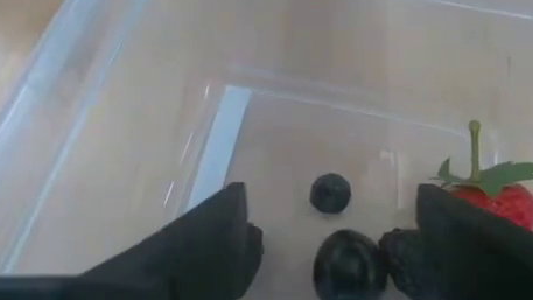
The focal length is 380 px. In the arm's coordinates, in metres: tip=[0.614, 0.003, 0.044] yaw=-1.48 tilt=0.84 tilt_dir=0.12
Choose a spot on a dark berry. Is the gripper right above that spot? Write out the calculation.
Dark berry: pixel (331, 187)
Where the gripper would land: (323, 244)
Error right in the image ~ 0.003 m
Error up in the image ~ 0.021 m
Image right, in the arm's axes = (cos(yaw), sin(yaw)) = (cos(-1.48), sin(-1.48)) = (0.091, -0.996)
Image up, in the arm's axes = (-sin(yaw), cos(yaw)) = (0.996, 0.091)
Move = error right * image right + error up * image up = 0.003 * (0.091, -0.996) + 0.021 * (0.996, 0.091) = (0.021, -0.001) m
Target = tip + move = (0.614, 0.003) + (0.021, -0.001) = (0.635, 0.002) m
Length of the move = sqrt(0.021**2 + (-0.001)**2) = 0.021 m
Lined up (within 0.02 m)? 0.021 >= 0.02, so no
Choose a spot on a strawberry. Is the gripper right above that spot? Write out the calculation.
Strawberry: pixel (490, 189)
Where the gripper would land: (323, 244)
Error right in the image ~ 0.052 m
Error up in the image ~ 0.011 m
Image right, in the arm's axes = (cos(yaw), sin(yaw)) = (cos(-1.48), sin(-1.48)) = (0.091, -0.996)
Image up, in the arm's axes = (-sin(yaw), cos(yaw)) = (0.996, 0.091)
Move = error right * image right + error up * image up = 0.052 * (0.091, -0.996) + 0.011 * (0.996, 0.091) = (0.016, -0.051) m
Target = tip + move = (0.614, 0.003) + (0.016, -0.051) = (0.630, -0.048) m
Length of the move = sqrt(0.016**2 + (-0.051)**2) = 0.053 m
Lined up (within 0.02 m)? 0.053 >= 0.02, so no
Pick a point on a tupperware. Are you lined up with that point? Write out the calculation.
Tupperware: pixel (266, 63)
Where the gripper would land: (323, 244)
Error right in the image ~ -0.024 m
Error up in the image ~ 0.080 m
Image right, in the arm's axes = (cos(yaw), sin(yaw)) = (cos(-1.48), sin(-1.48)) = (0.091, -0.996)
Image up, in the arm's axes = (-sin(yaw), cos(yaw)) = (0.996, 0.091)
Move = error right * image right + error up * image up = -0.024 * (0.091, -0.996) + 0.080 * (0.996, 0.091) = (0.077, 0.031) m
Target = tip + move = (0.614, 0.003) + (0.077, 0.031) = (0.691, 0.034) m
Length of the move = sqrt(0.077**2 + 0.031**2) = 0.083 m
Lined up (within 0.02 m)? 0.083 >= 0.02, so no
